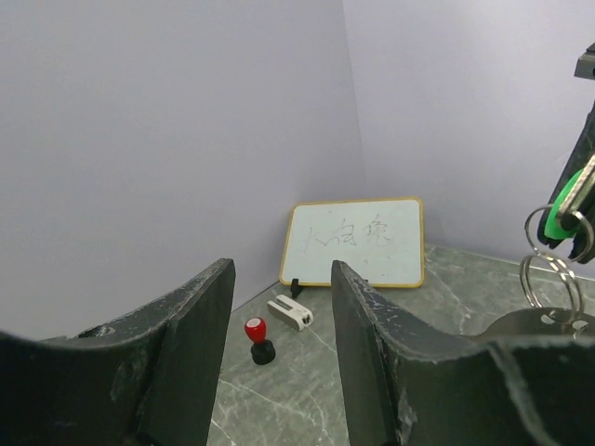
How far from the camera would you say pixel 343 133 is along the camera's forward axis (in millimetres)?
918

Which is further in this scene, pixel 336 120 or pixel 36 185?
pixel 336 120

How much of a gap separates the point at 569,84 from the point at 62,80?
2.618 feet

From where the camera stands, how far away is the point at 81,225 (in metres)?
0.582

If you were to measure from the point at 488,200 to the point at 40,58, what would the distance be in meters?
0.836

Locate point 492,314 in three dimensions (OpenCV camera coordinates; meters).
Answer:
(0.330, 0.150, 0.610)

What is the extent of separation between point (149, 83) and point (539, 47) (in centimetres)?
65.8

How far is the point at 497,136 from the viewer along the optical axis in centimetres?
70.6

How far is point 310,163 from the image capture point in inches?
34.20

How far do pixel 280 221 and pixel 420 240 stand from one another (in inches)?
12.26

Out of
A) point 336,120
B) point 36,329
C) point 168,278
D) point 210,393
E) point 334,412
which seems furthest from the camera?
point 336,120

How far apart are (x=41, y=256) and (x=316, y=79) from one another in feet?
2.113

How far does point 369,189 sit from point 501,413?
0.996 meters

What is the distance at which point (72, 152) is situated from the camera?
556mm

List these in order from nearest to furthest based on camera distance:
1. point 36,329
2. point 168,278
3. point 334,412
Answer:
1. point 334,412
2. point 36,329
3. point 168,278

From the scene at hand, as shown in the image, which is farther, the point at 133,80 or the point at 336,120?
the point at 336,120

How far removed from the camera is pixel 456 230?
860mm

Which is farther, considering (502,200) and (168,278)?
(502,200)

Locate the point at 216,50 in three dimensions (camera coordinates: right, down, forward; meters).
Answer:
(-0.149, -0.324, 0.670)

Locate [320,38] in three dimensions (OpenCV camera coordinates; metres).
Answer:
(0.053, -0.422, 0.815)

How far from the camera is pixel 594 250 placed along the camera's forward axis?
110mm

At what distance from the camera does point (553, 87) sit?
0.641m

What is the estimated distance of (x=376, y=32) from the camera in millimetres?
802
